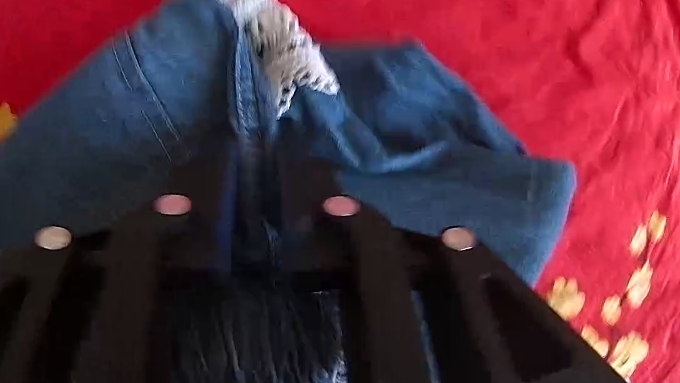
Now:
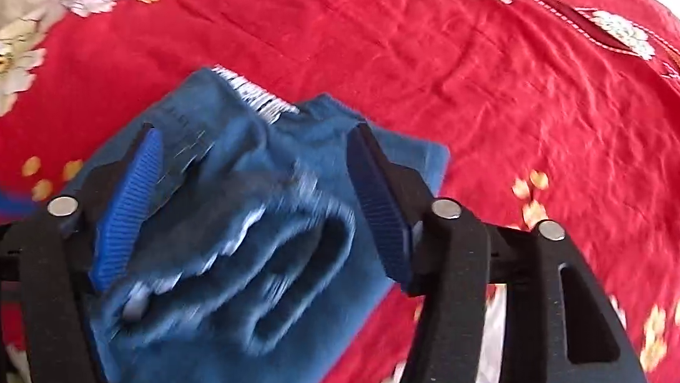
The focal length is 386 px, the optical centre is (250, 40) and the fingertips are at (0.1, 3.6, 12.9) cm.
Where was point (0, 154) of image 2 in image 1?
out of view
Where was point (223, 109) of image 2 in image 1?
[216, 57]
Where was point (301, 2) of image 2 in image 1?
out of view
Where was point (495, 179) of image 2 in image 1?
[619, 221]
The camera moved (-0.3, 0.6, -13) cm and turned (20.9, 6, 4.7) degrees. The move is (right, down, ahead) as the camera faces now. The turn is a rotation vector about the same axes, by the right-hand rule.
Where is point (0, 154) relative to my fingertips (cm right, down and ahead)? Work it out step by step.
In image 1: out of view, so can't triangulate
Estimated depth ≈ 26.8 cm
Right of the camera ≈ -21.4 cm
Down from the camera ≈ 9.8 cm
Offset = (right, down, depth) − fingertips = (-21.4, 9.8, 26.8) − (0.1, 3.6, 12.9) = (-21.5, 6.2, 13.9) cm
If I closed now, would that point be between the fingertips? no
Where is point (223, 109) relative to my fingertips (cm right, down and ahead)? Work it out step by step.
In image 1: (216, 57)
Lens distortion: small
Without the rotation = (216, 57) rotated by (-20.9, -6, -4.7) degrees = (177, 214)
Disparity in y = 214 − 109 = 105 px
Pixels from centre = 214 − 40 = 174 px
Depth = (focal length × move down − pixels from centre × move ahead) / disparity = (386 × 0.6 − 174 × (-13)) / 105 = (231.6 − (-2262)) / 105 = 2493.6 / 105 = 23.7 cm
Right of the camera = (x − centre x) × depth / focal length = (223 − 250) × 23.7 / 386 = -1.7 cm
Down from the camera = (y − centre y) × depth / focal length = (109 − 40) × 23.7 / 386 = 4.2 cm
Offset = (right, down, depth) − fingertips = (-1.7, 4.2, 23.7) − (0.1, 3.6, 12.9) = (-1.8, 0.6, 10.8) cm
If I closed now, would that point be between the fingertips? no
